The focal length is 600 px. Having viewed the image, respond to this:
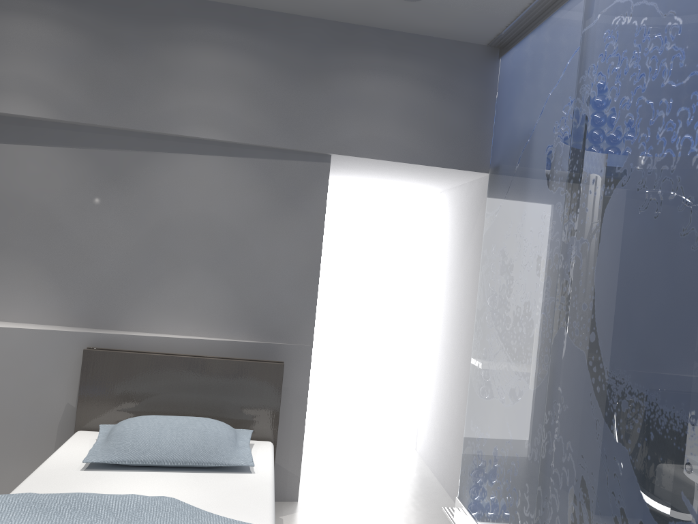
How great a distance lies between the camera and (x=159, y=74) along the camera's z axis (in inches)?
129

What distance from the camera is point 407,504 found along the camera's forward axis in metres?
3.59

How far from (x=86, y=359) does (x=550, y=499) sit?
230 centimetres

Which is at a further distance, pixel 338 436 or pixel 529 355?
pixel 338 436

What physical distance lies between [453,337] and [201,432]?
1873 millimetres

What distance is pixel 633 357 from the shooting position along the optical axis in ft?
6.49

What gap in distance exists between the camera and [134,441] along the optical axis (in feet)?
8.66

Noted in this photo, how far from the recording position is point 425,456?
4.39 m

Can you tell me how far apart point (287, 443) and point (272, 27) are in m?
2.34

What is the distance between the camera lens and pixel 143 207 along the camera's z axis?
3.34 meters

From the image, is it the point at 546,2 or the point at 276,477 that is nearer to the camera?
the point at 546,2

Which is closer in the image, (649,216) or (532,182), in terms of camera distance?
(649,216)

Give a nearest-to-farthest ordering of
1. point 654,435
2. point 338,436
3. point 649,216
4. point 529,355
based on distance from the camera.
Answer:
point 654,435, point 649,216, point 529,355, point 338,436

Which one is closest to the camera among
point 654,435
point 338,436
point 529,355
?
point 654,435

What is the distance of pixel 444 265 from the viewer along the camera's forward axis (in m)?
4.38

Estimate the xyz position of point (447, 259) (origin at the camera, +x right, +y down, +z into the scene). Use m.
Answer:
(0.70, -0.02, 4.31)

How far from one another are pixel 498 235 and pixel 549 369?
980 millimetres

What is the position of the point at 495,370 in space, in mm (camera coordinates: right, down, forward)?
(773, 572, 3180)

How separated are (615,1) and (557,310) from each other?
122 centimetres

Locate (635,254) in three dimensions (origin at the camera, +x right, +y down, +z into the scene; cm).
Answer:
(96, -2, 202)

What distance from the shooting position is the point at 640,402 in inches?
75.6

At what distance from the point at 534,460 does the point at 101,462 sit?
6.11 feet

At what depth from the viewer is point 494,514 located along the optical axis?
302 centimetres
